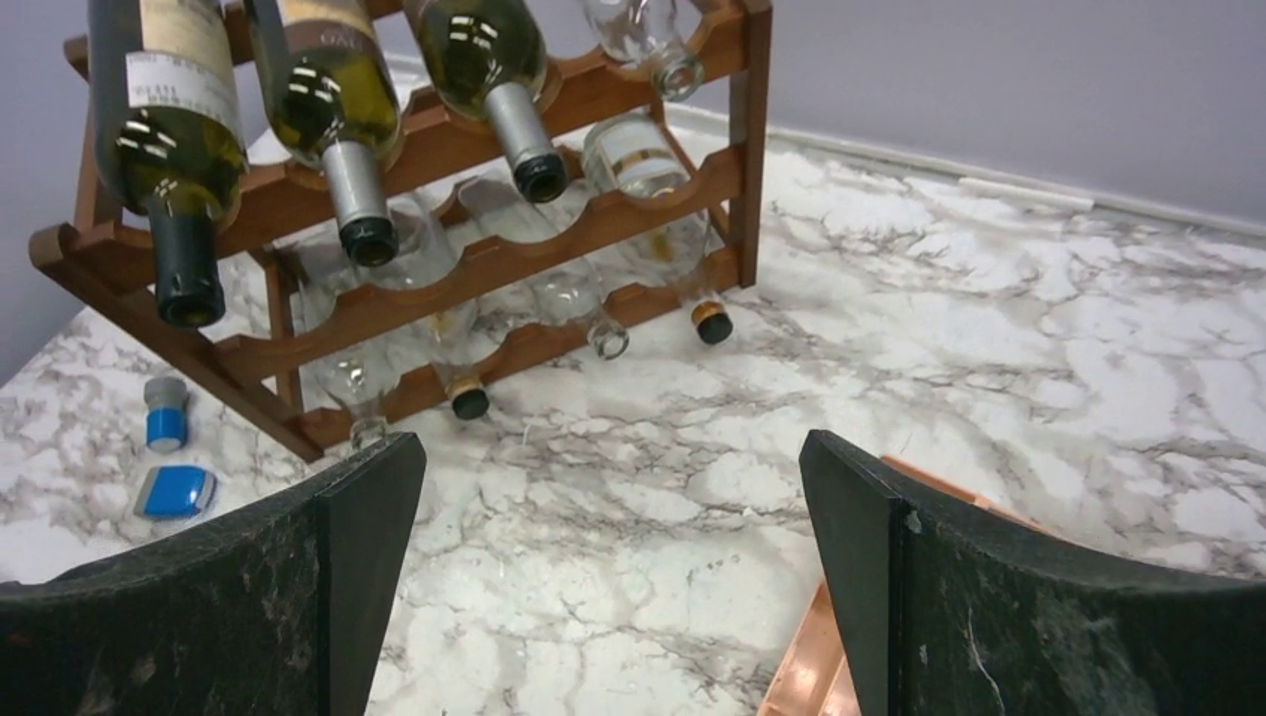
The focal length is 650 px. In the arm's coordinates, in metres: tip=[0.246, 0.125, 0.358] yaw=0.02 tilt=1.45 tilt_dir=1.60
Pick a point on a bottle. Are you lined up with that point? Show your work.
Bottle: pixel (169, 152)
Where the gripper would land if it went straight down: (688, 666)
Error right in the image ≈ -0.256 m
Error up in the image ≈ 0.219 m
Image right, in the arm's axes = (cos(yaw), sin(yaw)) = (cos(0.02), sin(0.02)) = (1.000, 0.020)
Image up, in the arm's axes = (-sin(yaw), cos(yaw)) = (-0.020, 1.000)
Move = error right * image right + error up * image up = -0.256 * (1.000, 0.020) + 0.219 * (-0.020, 1.000) = (-0.260, 0.214) m
Target = tip + move = (0.246, 0.125) + (-0.260, 0.214) = (-0.014, 0.339) m
Length of the move = sqrt((-0.260)^2 + 0.214^2) = 0.337 m
Lined up (within 0.02 m)? 0.337 >= 0.02, so no
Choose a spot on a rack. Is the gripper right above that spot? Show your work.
Rack: pixel (90, 252)
Where the gripper would land if it went straight down: (688, 666)
Error right in the image ≈ -0.301 m
Error up in the image ≈ 0.173 m
Image right, in the arm's axes = (cos(yaw), sin(yaw)) = (cos(0.02), sin(0.02)) = (1.000, 0.020)
Image up, in the arm's axes = (-sin(yaw), cos(yaw)) = (-0.020, 1.000)
Move = error right * image right + error up * image up = -0.301 * (1.000, 0.020) + 0.173 * (-0.020, 1.000) = (-0.304, 0.167) m
Target = tip + move = (0.246, 0.125) + (-0.304, 0.167) = (-0.058, 0.292) m
Length of the move = sqrt((-0.304)^2 + 0.167^2) = 0.347 m
Lined up (within 0.02 m)? 0.347 >= 0.02, so no
